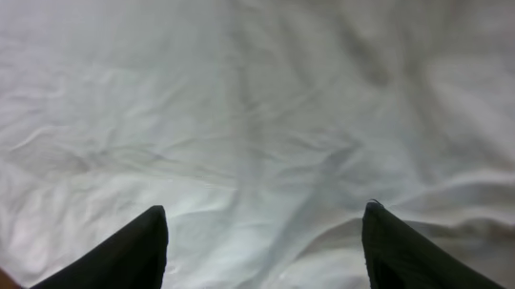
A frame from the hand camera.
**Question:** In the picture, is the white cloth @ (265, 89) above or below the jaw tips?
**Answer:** In the picture, the white cloth @ (265, 89) is above the jaw tips.

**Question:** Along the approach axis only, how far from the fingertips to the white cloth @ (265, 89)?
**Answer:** That'd be 92 millimetres.

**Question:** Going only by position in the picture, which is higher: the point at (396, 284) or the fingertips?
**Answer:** The fingertips are higher in the picture.

